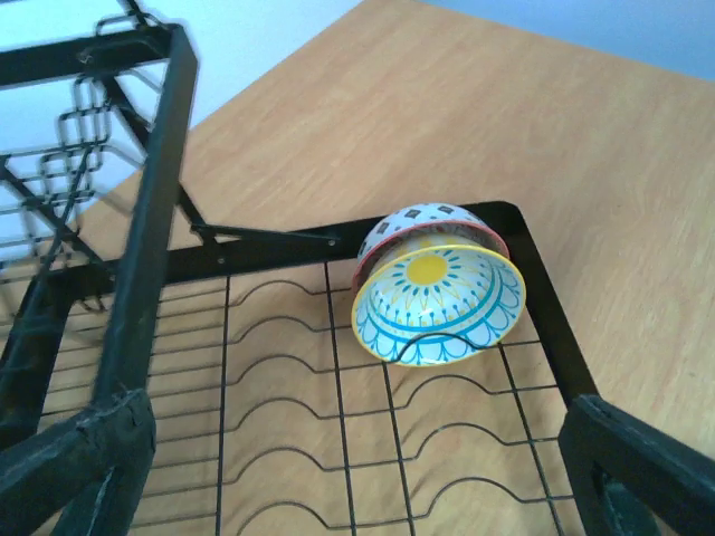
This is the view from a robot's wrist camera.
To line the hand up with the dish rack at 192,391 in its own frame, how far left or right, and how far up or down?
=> 5.4 in left; 7.1 in down
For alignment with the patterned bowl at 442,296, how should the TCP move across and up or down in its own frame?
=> 2.7 in right; 4.2 in down
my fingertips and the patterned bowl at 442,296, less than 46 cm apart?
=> Yes
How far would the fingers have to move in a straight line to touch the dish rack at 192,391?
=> 12.1 in
